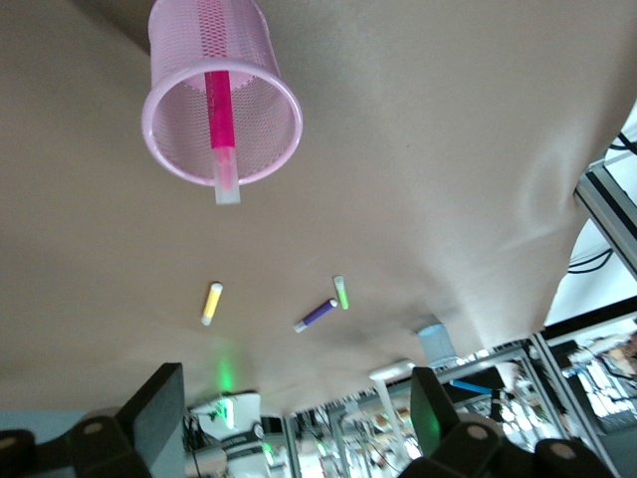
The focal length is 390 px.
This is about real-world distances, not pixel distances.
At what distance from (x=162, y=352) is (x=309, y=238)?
0.424 metres

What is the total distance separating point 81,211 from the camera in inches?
14.89

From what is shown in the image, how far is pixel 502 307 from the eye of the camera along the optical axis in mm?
1109

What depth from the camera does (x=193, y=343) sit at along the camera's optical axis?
0.745 m

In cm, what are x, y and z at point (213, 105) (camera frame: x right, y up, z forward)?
(-6.7, 8.6, 23.9)

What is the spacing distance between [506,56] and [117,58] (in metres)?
0.322

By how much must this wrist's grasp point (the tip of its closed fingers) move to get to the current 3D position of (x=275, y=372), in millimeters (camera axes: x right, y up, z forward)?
(-121, -305, 925)

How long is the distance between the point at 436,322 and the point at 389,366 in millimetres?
426

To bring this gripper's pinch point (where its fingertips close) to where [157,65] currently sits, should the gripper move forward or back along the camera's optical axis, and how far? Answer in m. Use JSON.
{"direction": "forward", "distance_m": 0.040}

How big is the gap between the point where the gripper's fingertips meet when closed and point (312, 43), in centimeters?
24.8

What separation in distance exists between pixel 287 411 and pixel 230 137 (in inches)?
66.53

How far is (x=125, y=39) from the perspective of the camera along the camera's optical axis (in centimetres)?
25.6

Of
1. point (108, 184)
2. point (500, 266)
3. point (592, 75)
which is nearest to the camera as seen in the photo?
point (108, 184)

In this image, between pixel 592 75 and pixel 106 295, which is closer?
pixel 592 75

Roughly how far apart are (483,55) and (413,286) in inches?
20.25

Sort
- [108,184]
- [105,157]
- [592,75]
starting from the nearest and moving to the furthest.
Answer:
[105,157], [108,184], [592,75]

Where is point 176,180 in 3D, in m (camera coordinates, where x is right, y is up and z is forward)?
(-0.142, 0.061, 0.376)

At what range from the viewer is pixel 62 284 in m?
0.472

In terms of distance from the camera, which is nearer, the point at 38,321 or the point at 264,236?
the point at 264,236

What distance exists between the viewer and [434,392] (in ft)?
0.419

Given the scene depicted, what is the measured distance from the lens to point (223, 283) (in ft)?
1.883

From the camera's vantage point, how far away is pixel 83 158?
327 mm

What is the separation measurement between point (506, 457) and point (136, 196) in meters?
0.378

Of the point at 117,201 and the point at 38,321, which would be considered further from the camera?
the point at 38,321

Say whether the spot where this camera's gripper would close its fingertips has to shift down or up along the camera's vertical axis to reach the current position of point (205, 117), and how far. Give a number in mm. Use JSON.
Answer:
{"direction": "up", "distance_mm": 155}

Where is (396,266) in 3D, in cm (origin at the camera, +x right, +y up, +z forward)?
(13.1, -4.1, 67.6)

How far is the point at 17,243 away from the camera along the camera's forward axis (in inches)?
15.49
